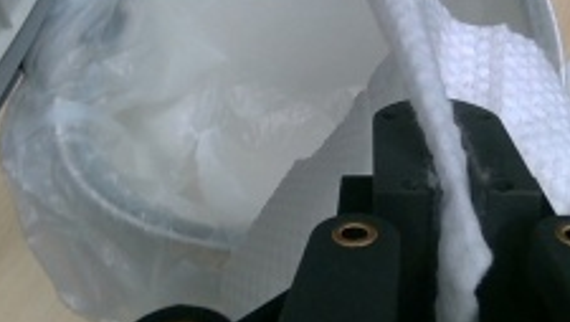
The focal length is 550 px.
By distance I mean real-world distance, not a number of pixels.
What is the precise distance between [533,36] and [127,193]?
0.19m

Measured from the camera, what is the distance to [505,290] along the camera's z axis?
0.08 meters

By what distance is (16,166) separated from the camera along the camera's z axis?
0.725 ft

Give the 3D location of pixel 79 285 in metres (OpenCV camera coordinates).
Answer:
(-0.081, 0.050, 0.247)

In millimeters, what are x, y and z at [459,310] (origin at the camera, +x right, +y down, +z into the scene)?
(25, 21, 78)

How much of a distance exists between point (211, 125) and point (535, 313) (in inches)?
11.11

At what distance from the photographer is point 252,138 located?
33.9 centimetres

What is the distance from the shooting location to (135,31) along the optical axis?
0.25 m

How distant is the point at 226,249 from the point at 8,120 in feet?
0.32

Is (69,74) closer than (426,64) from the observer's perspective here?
No

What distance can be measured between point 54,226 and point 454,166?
0.607ft

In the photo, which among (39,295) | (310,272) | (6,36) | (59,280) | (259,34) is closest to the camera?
(310,272)

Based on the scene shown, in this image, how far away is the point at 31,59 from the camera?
22.0cm

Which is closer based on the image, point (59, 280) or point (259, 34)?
point (59, 280)

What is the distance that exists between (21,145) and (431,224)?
182 millimetres

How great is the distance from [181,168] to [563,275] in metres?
0.27

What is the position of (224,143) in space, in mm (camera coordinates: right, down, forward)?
(-34, -11, 333)

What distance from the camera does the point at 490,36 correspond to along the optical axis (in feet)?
0.48

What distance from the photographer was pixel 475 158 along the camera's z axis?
0.08m

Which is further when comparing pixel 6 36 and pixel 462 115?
pixel 6 36

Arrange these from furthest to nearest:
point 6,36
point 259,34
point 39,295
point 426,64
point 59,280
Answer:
1. point 39,295
2. point 259,34
3. point 59,280
4. point 6,36
5. point 426,64

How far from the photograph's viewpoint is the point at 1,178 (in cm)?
47.7

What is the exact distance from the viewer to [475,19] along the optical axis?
286 mm
